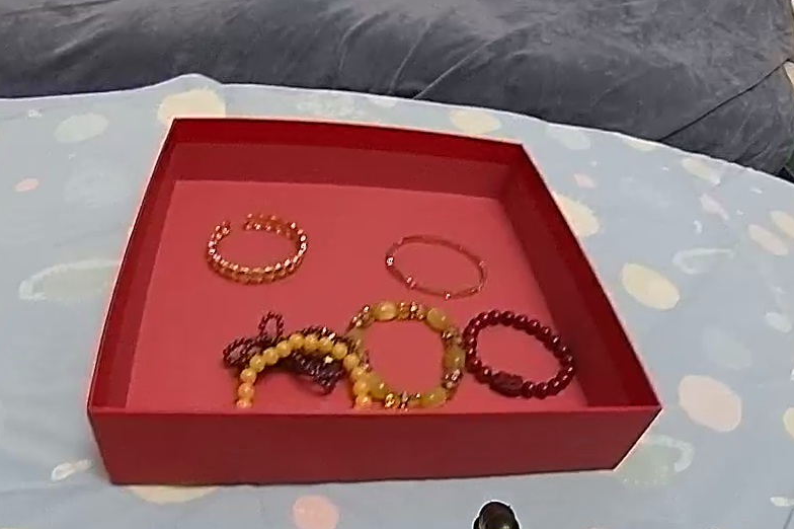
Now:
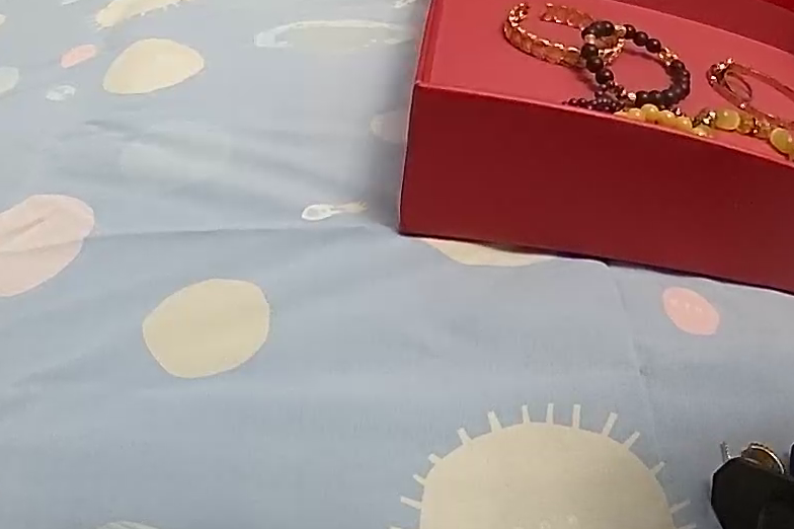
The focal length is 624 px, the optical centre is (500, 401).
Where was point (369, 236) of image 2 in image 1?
[94, 489]
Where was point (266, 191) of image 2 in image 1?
[29, 453]
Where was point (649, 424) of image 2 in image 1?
out of view
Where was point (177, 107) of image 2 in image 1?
out of view
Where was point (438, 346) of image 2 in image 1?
out of view
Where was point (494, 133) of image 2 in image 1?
[144, 430]
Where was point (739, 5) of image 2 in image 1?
[433, 167]
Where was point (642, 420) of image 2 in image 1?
out of view
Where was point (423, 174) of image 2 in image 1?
[112, 455]
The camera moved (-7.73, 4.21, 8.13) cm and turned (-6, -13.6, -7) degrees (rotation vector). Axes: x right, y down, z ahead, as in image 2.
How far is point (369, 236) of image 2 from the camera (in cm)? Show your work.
Match in image 1: (94, 489)
Lens distortion: too large to triangulate
Estimated depth ≈ 17.4 cm
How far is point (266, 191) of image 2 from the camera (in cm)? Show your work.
Match in image 1: (29, 453)
Lens distortion: too large to triangulate
Estimated depth ≈ 17.8 cm
